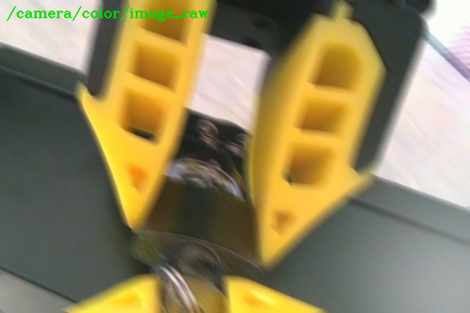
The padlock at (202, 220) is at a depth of 4 inches.
